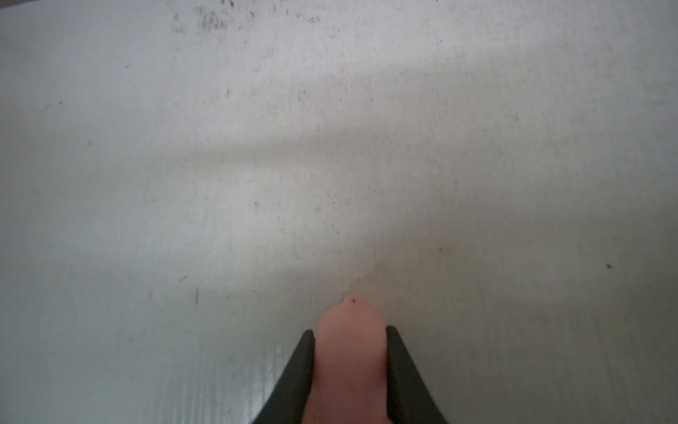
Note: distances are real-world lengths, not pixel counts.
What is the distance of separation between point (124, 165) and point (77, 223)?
0.128 feet

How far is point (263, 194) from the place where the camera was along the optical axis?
124 millimetres

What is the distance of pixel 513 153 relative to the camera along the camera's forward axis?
111 mm

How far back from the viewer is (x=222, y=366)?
0.351ft

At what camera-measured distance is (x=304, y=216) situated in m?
0.12

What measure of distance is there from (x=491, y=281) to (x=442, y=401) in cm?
4.9

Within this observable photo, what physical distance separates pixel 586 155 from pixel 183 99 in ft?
0.72

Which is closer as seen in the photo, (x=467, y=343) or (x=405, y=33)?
(x=467, y=343)

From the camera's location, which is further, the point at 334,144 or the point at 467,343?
the point at 334,144

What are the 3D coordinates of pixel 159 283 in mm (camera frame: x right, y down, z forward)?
(-93, 35, 120)

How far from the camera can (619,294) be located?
0.09m

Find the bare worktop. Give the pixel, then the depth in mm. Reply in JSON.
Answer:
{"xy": [330, 146], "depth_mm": 125}

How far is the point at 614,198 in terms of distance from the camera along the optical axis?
0.327 ft

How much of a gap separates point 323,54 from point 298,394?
0.15 m

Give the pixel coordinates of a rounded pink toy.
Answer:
(349, 359)

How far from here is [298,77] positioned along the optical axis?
0.14 m

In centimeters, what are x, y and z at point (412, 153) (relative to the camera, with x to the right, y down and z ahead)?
(3.4, -2.5, 11.8)

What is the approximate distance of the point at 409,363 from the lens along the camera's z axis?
7.6 centimetres
